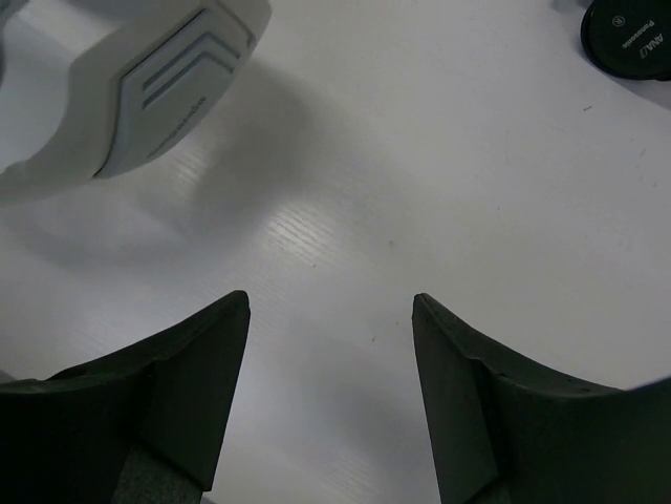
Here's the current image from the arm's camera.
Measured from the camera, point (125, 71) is 0.137 m away.
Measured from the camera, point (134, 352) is 0.089 m away.
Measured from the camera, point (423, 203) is 0.269 m away.
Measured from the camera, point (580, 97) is 0.277 m away.
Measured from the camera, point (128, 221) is 0.268 m away.
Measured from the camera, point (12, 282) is 0.264 m away.
